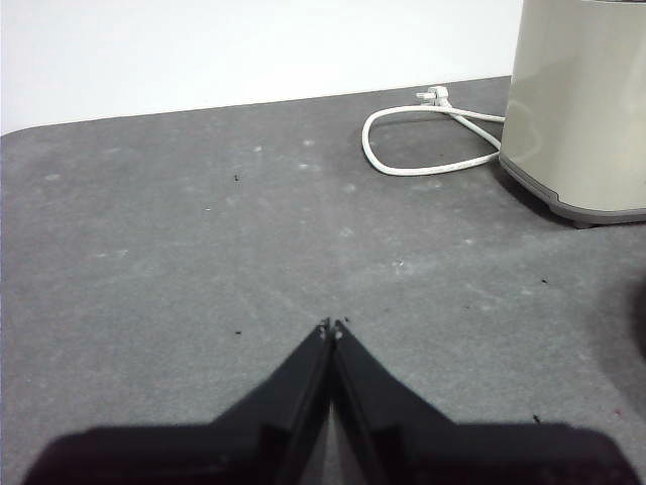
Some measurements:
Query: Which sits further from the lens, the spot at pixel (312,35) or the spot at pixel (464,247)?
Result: the spot at pixel (312,35)
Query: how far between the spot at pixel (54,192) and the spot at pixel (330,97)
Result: about 430 mm
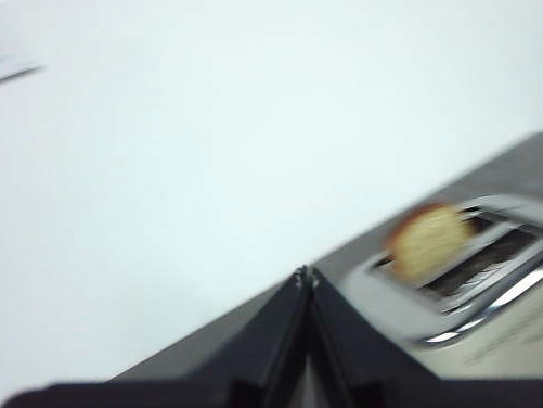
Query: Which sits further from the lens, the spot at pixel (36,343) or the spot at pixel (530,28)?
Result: the spot at pixel (530,28)
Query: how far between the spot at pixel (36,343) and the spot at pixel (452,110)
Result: about 863 mm
